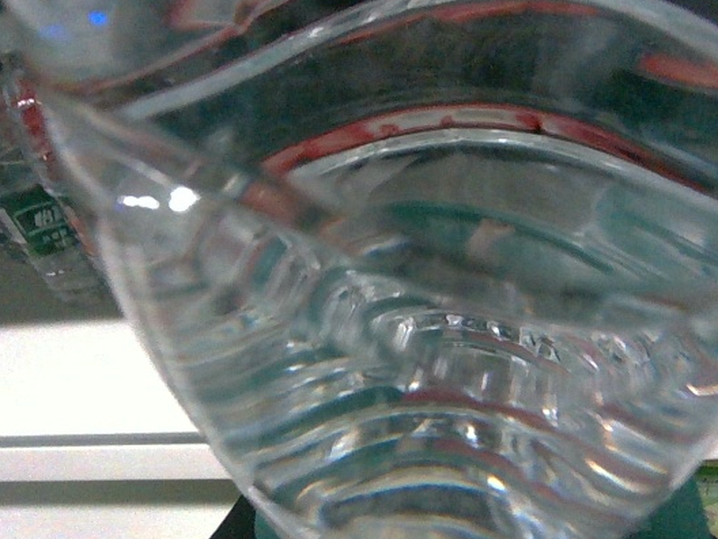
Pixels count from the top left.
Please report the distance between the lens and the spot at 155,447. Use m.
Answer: 0.350 m
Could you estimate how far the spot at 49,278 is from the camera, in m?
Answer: 0.438 m
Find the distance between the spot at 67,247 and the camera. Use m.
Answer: 0.426 m
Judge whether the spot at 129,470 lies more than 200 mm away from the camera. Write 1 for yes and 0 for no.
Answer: 1
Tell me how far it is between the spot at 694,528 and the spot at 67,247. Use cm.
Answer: 45.2 cm
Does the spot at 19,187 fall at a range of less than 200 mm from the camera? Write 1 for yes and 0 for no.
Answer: 0
